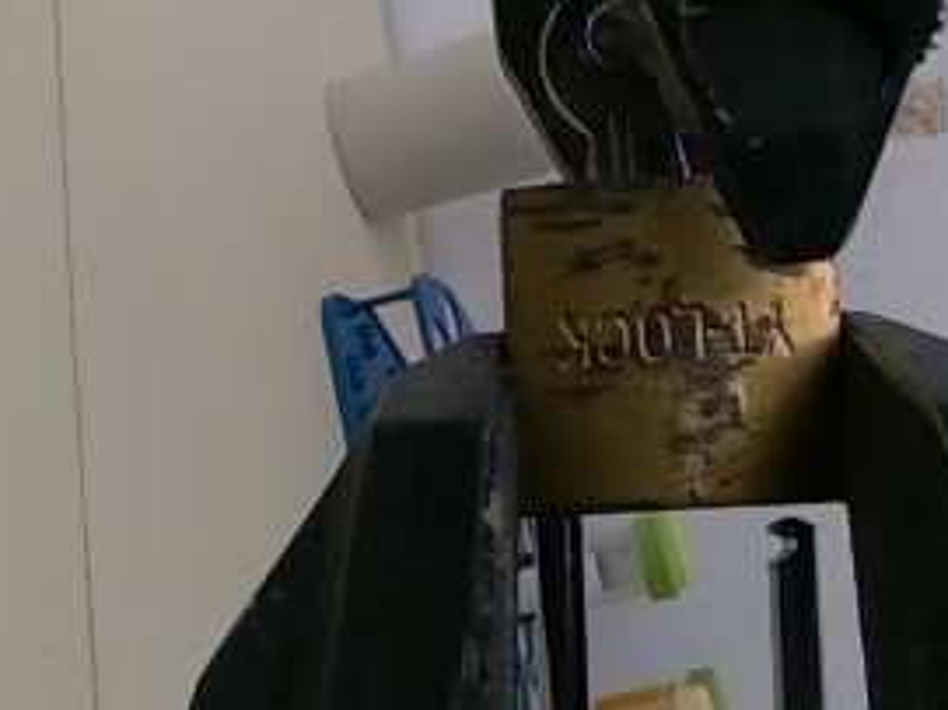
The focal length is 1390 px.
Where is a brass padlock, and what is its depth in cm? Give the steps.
Location: (669, 341)
Edge pixels: (509, 353), (837, 336)
Size in the image = sqrt((837 - 509)^2 + (353 - 336)^2) = 328 px
Actual size: about 2.3 cm
Depth = focal length * actual size / size in the image = 1390 * 2.3 / 328 = 9.7 cm
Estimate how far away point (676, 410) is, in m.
0.096
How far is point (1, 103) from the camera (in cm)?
37.3
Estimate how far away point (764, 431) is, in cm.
9.6
